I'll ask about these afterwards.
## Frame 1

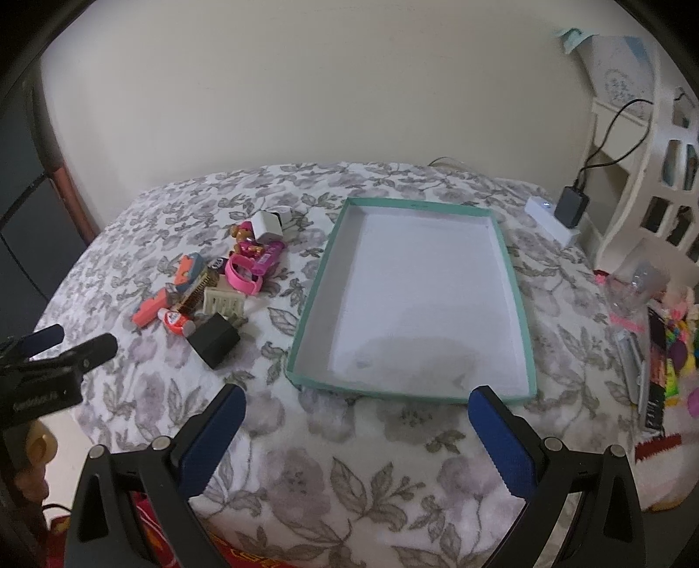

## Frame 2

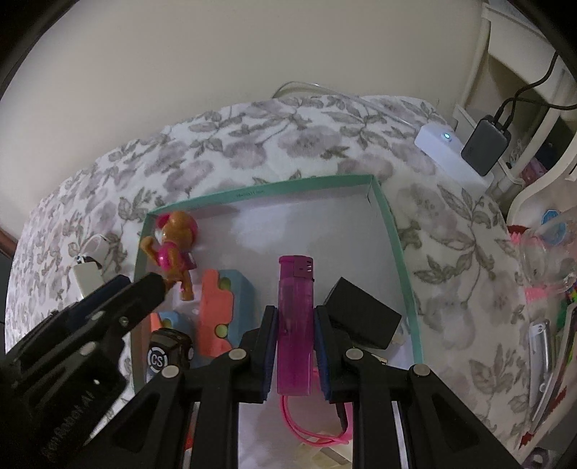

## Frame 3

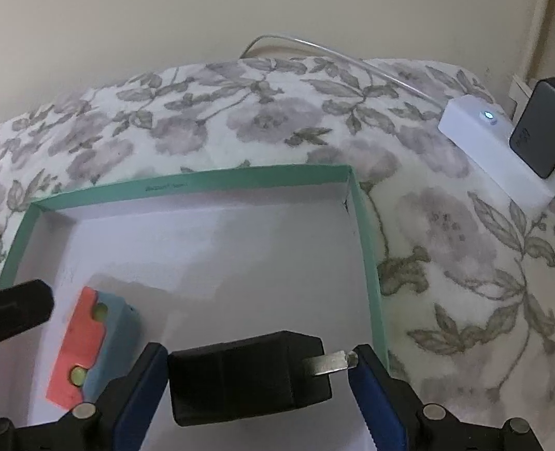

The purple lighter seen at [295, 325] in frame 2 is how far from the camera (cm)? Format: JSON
{"value_cm": 11.3}
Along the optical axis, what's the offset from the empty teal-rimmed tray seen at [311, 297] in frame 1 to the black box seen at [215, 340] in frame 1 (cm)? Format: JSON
{"value_cm": -4.3}
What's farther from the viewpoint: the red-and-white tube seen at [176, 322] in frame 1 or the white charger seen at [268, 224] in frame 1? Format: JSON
{"value": "white charger"}
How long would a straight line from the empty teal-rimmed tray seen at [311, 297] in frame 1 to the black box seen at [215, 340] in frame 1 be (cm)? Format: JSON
{"value_cm": 11.8}
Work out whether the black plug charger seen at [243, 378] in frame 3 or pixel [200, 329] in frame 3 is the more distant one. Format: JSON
{"value": "pixel [200, 329] in frame 3"}
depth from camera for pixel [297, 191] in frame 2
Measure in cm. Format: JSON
{"value_cm": 20.1}
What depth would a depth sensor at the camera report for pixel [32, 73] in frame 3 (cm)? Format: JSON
{"value_cm": 34.3}
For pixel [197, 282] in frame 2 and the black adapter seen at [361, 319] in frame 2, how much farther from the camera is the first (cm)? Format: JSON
{"value_cm": 6.0}
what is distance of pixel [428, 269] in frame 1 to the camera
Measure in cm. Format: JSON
{"value_cm": 33.2}
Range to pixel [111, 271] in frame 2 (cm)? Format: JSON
{"value_cm": 20.8}
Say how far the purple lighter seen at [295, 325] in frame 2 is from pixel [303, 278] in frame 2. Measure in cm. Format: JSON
{"value_cm": 2.7}
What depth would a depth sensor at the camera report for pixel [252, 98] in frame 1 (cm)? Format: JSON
{"value_cm": 48.7}
